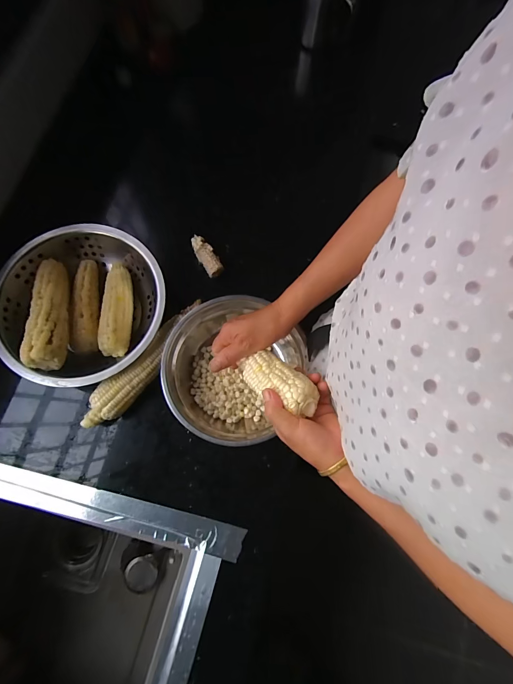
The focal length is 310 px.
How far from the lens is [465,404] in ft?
0.498

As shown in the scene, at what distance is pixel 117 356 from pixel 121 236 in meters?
0.202

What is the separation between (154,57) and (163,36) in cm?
4.9

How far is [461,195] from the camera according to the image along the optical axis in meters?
0.153

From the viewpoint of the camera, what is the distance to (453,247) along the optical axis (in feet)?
0.498

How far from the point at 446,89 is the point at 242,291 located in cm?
57.7

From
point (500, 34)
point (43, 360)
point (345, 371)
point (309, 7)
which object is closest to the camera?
point (500, 34)

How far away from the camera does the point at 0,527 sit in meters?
0.627

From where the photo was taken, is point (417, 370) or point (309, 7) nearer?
point (417, 370)

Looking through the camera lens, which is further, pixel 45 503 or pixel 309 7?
pixel 309 7

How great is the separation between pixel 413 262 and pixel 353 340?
0.269 ft

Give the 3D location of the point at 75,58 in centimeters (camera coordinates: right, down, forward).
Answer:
(-38.0, -59.6, 66.5)

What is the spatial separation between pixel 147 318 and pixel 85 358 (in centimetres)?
12.3

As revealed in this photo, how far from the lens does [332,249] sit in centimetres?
37.6

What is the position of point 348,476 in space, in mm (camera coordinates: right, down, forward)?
(94, 137, 315)

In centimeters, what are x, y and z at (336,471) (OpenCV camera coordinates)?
(8.3, 13.4, 32.0)

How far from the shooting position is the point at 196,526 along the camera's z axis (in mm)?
479

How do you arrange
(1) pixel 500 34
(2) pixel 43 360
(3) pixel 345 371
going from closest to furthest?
1. (1) pixel 500 34
2. (3) pixel 345 371
3. (2) pixel 43 360

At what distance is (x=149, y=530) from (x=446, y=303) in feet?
1.703

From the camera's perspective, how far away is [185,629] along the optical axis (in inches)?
17.58

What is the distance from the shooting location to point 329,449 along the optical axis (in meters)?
0.327

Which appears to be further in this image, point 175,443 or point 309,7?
point 309,7

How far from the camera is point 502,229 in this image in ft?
0.442
